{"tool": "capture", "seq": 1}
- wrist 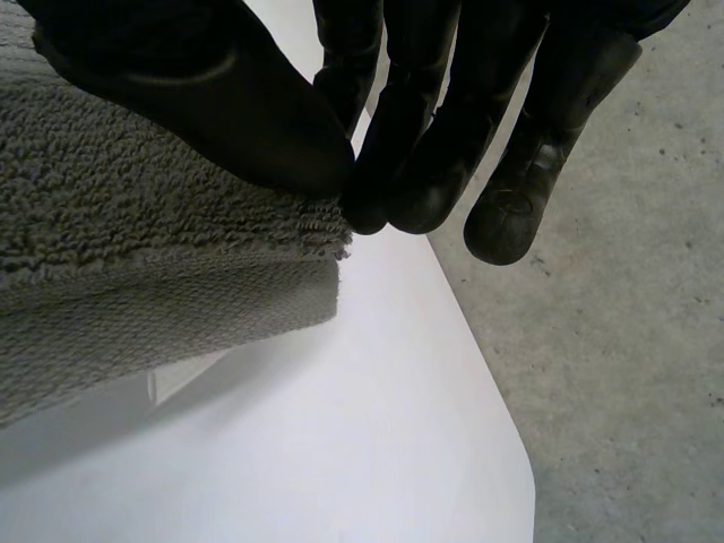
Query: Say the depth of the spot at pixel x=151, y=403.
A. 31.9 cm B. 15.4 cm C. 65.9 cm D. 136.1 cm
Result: B
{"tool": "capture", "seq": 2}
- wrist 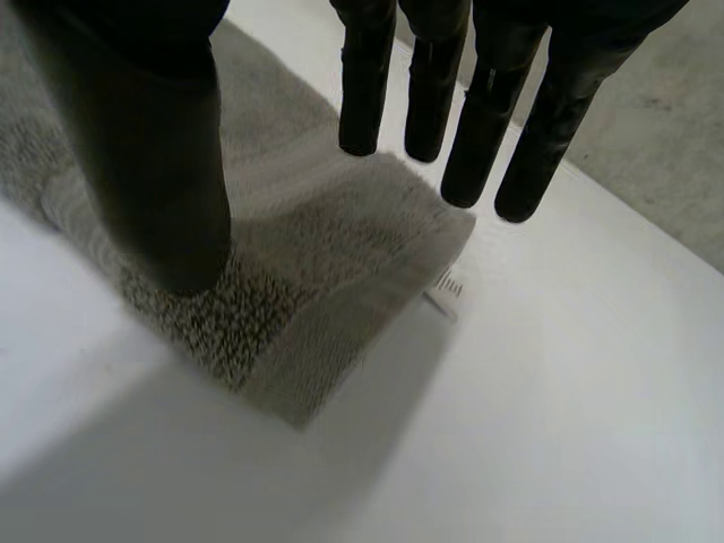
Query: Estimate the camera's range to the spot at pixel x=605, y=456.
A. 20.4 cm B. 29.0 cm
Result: A
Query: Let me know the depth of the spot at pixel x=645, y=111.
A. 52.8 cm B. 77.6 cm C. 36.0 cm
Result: A
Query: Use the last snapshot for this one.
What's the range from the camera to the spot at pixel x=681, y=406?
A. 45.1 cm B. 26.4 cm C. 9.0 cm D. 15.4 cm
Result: B
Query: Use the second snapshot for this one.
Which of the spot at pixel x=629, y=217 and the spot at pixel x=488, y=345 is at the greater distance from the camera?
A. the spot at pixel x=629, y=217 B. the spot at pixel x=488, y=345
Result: A
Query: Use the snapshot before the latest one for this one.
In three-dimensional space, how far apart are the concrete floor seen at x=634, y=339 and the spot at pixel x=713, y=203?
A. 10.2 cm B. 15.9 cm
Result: B
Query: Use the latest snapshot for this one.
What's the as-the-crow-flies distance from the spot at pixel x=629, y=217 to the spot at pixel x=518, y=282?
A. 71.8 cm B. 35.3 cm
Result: B
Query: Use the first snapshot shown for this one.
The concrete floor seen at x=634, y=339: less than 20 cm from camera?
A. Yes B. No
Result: B
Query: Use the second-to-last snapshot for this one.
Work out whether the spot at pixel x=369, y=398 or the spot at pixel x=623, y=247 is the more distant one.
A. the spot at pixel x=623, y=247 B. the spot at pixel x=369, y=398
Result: A
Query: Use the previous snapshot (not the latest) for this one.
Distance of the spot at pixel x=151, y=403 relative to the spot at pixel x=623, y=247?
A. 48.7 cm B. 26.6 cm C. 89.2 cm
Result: A
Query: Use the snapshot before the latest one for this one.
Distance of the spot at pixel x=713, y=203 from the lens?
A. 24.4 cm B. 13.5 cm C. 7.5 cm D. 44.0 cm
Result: D
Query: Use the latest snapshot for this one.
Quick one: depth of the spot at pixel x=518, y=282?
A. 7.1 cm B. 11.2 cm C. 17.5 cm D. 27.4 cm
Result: D
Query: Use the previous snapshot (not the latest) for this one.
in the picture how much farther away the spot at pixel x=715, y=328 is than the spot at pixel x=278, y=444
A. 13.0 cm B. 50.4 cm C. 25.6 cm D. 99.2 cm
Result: C
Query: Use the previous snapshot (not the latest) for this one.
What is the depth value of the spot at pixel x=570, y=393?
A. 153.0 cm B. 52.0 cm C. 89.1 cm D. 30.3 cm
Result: B
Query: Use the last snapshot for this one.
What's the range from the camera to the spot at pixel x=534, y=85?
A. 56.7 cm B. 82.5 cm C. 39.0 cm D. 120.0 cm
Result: A
